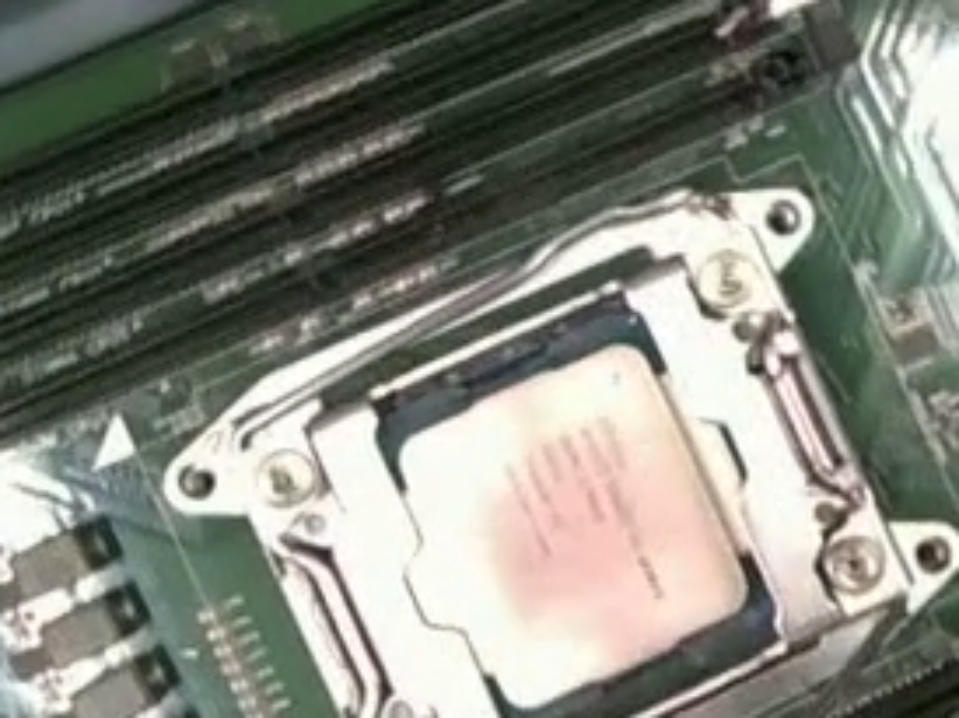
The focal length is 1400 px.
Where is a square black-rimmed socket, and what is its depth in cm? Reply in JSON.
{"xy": [782, 383], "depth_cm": 20.5}
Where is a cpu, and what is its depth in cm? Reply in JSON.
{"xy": [565, 534], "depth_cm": 19.8}
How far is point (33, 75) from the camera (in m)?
0.201
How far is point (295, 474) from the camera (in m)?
0.196
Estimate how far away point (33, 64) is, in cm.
20.0
